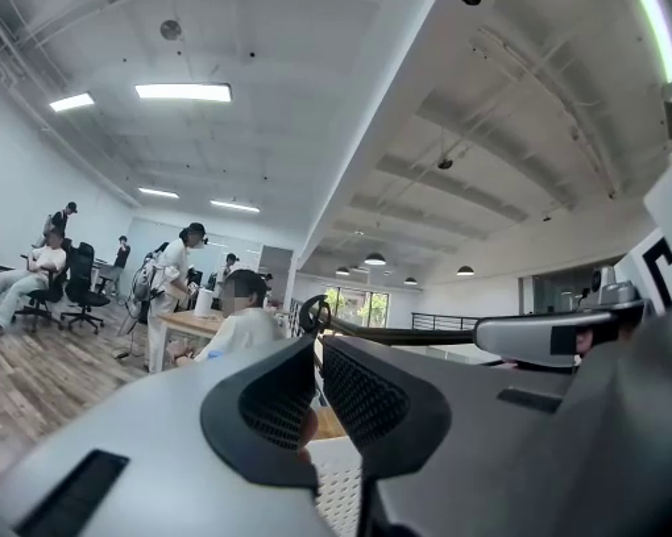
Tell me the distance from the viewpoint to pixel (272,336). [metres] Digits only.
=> 0.84
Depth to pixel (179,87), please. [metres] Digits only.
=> 1.09
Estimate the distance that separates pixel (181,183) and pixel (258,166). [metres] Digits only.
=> 2.94
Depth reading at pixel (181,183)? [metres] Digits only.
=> 4.43
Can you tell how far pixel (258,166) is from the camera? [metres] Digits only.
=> 3.69
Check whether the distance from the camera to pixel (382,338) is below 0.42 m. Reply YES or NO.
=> NO
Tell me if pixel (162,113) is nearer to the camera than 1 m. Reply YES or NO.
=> NO
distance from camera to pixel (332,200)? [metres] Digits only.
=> 1.99
